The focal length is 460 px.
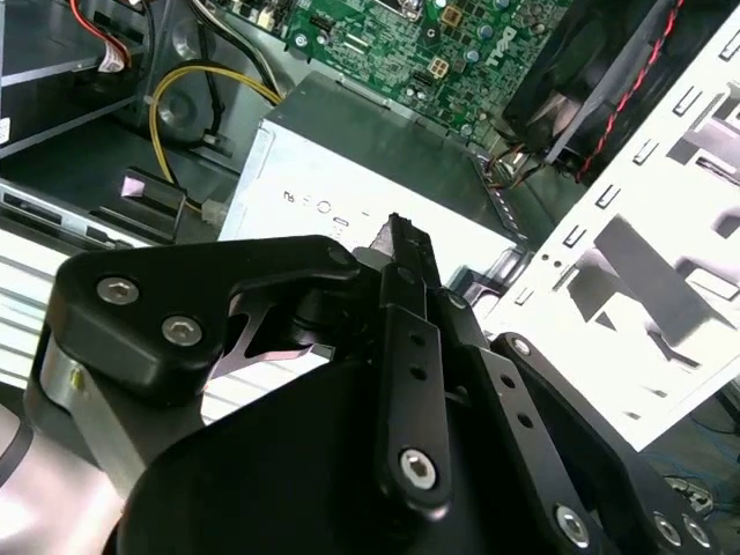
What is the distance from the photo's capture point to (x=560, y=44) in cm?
24.9

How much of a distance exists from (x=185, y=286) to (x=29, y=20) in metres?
0.276

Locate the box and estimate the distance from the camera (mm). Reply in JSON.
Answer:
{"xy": [382, 152], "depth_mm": 241}

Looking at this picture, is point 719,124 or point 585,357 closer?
point 719,124

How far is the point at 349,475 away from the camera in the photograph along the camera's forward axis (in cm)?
6.9

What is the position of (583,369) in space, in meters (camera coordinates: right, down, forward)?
(0.222, 0.099, 0.471)

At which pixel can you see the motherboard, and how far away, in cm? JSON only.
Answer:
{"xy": [405, 47], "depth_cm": 30.7}

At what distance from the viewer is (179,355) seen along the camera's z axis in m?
0.072

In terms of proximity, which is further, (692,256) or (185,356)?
(692,256)

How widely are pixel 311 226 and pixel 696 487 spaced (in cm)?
225.9

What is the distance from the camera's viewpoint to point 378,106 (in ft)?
1.094

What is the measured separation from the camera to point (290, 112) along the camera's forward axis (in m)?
0.222

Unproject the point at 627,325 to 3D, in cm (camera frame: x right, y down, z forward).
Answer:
(24.6, 4.9, 43.3)

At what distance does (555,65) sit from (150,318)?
0.240 meters

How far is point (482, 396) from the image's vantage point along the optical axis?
0.091 meters

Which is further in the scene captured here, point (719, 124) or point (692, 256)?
point (692, 256)

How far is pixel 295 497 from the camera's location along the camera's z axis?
0.062m

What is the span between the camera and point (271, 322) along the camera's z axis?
0.360ft

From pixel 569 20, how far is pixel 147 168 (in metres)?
0.277
